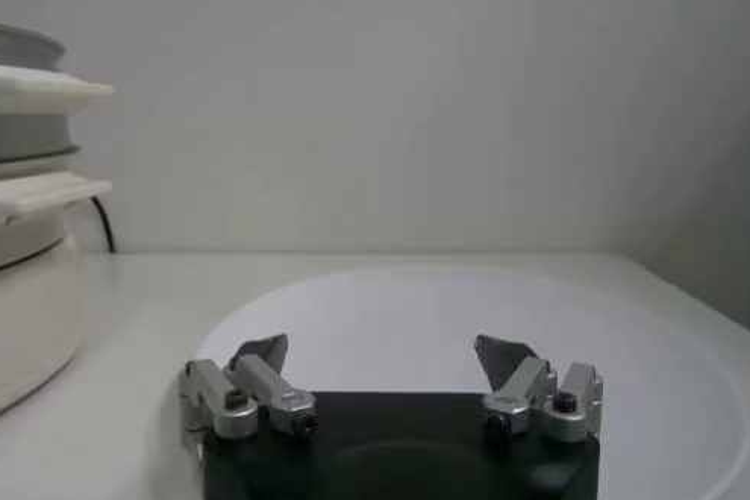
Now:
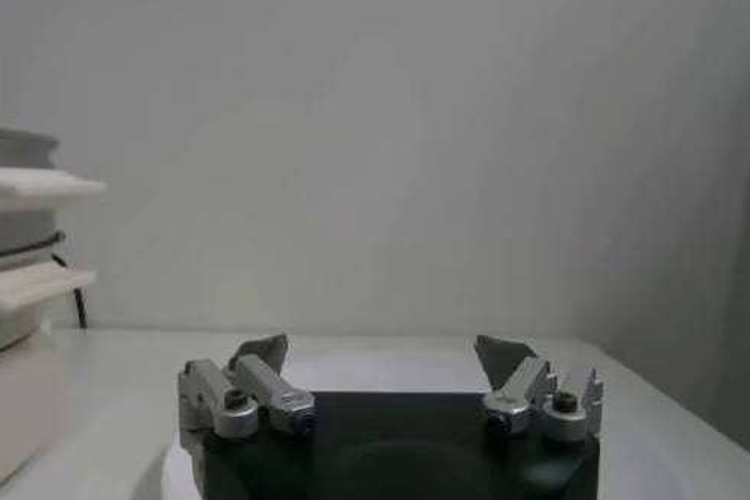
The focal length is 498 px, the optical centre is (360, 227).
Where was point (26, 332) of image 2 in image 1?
[50, 243]
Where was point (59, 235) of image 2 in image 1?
[75, 148]
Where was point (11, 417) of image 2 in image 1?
[41, 324]
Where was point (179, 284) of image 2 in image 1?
[202, 206]
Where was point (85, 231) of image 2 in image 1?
[106, 149]
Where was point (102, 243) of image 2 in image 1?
[123, 166]
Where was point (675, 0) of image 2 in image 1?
out of view
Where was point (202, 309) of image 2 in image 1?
[226, 232]
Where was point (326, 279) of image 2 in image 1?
[351, 199]
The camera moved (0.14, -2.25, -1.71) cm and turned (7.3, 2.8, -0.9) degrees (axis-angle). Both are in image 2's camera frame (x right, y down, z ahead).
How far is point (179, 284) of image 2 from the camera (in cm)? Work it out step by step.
In image 1: (202, 206)
Lens distortion: small
Without the rotation = (202, 206) rotated by (-7.3, -2.8, 0.9) degrees = (174, 267)
Parallax in y = 267 - 284 = -17 px
Pixels from centre = 267 - 227 = 40 px
Depth = (focal length × move down - pixels from centre × move ahead) / parallax = (498 × (-2.25) - 40 × (-1.71)) / (-17) = (-1120.5 - (-68.4)) / (-17) = -1052.1 / (-17) = 61.9 cm
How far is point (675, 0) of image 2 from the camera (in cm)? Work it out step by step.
In image 1: out of view, so can't triangulate
Estimated depth ≈ 58.2 cm
